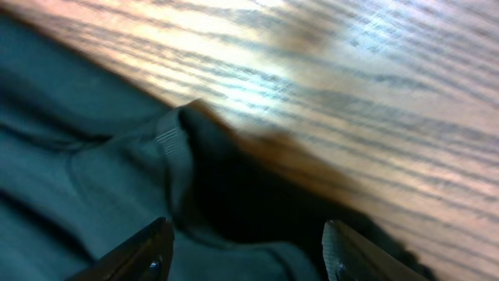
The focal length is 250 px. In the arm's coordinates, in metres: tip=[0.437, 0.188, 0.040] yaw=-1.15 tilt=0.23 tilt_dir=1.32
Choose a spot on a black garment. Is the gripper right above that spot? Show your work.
Black garment: pixel (117, 161)
Going straight down, the gripper lands at: (262, 181)
Gap right in the picture ≈ -0.078 m
Gap up in the picture ≈ 0.010 m
Picture right, in the arm's axes = (cos(yaw), sin(yaw)) = (cos(-1.15), sin(-1.15)) = (0.408, -0.913)
Picture up, in the arm's axes = (-sin(yaw), cos(yaw)) = (0.913, 0.408)
Move = gap right × picture right + gap up × picture up = -0.078 × (0.408, -0.913) + 0.010 × (0.913, 0.408) = (-0.023, 0.075) m
Target = tip + move = (0.437, 0.188) + (-0.023, 0.075) = (0.414, 0.263) m
Length of the move = √((-0.023)² + 0.075²) = 0.078 m
Lined up (within 0.02 m)? 0.078 ≥ 0.02, so no
